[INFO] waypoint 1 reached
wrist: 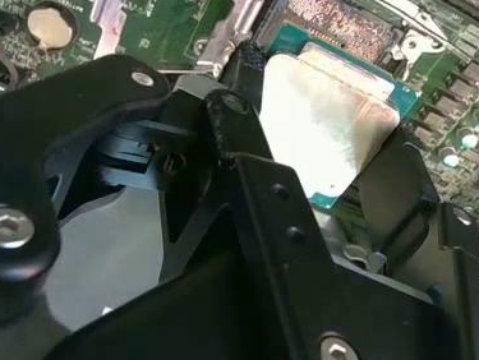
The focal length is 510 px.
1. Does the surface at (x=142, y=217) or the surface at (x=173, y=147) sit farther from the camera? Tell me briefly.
The surface at (x=142, y=217), I'd say.
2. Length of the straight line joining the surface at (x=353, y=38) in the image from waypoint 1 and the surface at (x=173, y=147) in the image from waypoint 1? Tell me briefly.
About 6 inches.
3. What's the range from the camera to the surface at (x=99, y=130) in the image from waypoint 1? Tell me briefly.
Close to 4 inches.
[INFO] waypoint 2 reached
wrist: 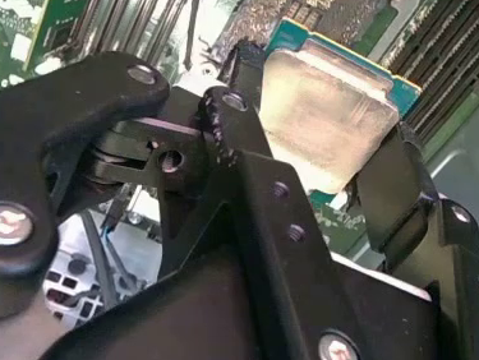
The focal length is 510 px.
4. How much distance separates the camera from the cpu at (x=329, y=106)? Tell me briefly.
Its depth is about 6 inches.
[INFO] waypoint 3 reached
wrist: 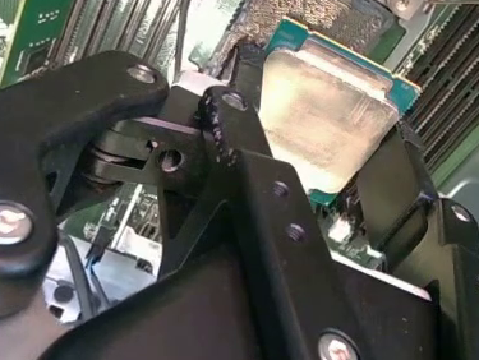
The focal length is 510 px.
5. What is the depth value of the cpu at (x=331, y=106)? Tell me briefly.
It's roughly 6 inches from the lens.
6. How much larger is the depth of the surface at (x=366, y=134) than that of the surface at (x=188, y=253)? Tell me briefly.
2 inches behind.
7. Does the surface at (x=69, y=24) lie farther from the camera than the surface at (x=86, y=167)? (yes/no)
Yes.
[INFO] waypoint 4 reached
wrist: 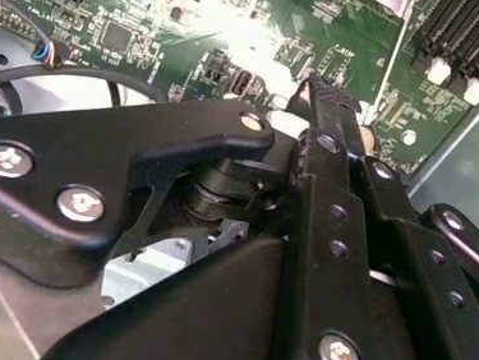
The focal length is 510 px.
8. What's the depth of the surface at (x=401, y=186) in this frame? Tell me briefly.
It's 5 inches away.
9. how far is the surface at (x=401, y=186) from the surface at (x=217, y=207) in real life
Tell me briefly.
Close to 2 inches.
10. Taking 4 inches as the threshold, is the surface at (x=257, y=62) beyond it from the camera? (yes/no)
Yes.
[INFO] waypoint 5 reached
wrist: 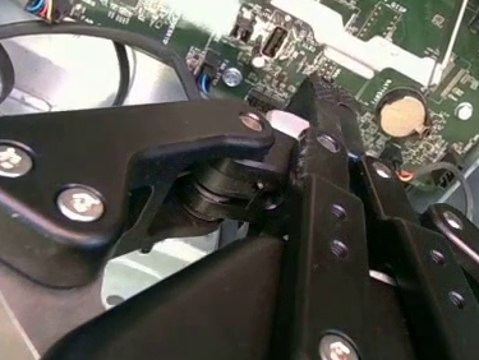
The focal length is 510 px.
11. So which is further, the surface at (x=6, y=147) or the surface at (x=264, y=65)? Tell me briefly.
The surface at (x=264, y=65) is the farther one.
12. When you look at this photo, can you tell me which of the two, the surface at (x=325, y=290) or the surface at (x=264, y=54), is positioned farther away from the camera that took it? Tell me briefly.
The surface at (x=264, y=54) is further away.
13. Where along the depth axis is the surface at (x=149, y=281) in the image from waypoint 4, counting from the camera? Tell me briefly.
Around 8 inches.
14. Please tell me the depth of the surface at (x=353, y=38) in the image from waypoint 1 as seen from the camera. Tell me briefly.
Around 9 inches.
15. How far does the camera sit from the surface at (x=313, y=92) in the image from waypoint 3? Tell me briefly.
5 inches.
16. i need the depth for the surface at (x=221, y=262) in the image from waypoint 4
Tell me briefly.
About 3 inches from the camera.
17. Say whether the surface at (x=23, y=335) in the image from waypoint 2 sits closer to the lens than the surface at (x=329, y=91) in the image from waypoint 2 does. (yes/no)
Yes.
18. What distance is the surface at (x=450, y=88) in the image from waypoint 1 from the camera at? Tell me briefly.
9 inches, roughly.
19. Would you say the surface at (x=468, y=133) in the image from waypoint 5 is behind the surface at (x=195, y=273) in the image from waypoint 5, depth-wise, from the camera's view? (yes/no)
Yes.
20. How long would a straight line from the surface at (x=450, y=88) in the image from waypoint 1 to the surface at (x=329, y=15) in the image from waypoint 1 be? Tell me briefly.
Close to 3 inches.
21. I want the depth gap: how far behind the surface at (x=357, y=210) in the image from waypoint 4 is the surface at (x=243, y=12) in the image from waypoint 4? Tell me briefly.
by 5 inches
